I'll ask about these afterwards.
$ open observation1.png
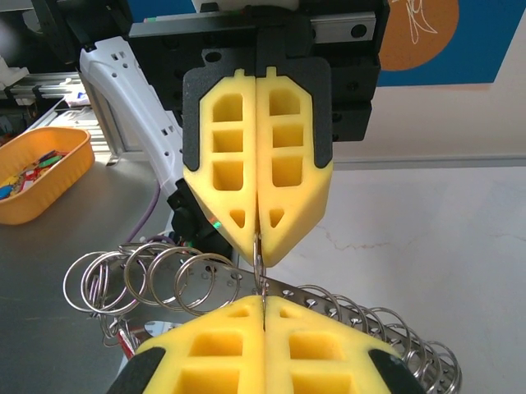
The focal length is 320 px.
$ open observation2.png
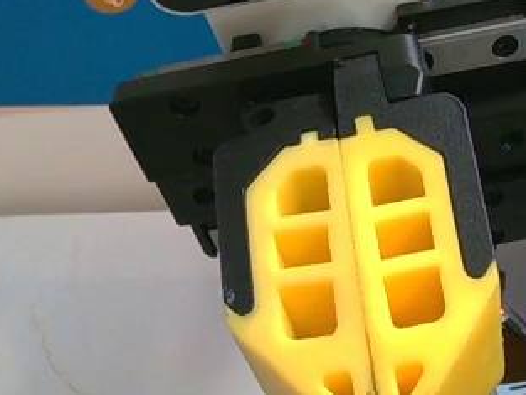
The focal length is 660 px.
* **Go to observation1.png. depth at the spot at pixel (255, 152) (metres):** 0.107
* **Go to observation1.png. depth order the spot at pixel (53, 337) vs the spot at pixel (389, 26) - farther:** spot at pixel (389, 26)
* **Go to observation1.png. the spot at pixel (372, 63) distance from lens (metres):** 0.139
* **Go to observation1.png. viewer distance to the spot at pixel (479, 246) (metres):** 0.489
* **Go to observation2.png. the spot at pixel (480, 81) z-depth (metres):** 0.154
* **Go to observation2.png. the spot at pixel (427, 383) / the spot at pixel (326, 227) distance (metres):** 0.034
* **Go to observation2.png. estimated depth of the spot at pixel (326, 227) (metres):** 0.123
